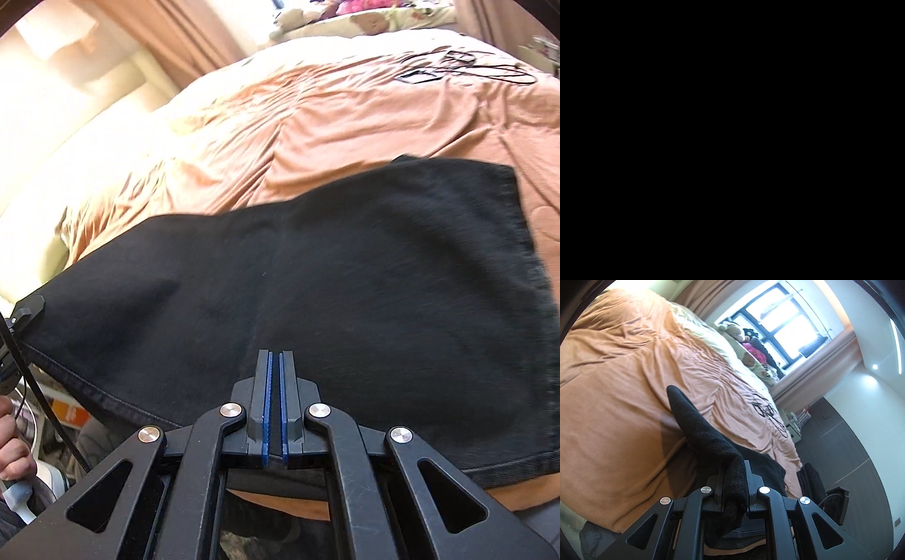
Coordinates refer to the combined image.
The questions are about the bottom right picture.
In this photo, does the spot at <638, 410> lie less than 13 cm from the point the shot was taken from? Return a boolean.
false

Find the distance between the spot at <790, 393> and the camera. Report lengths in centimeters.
166.4 cm

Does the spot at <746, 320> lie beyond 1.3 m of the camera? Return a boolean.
true

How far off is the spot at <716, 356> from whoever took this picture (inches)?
32.7 in

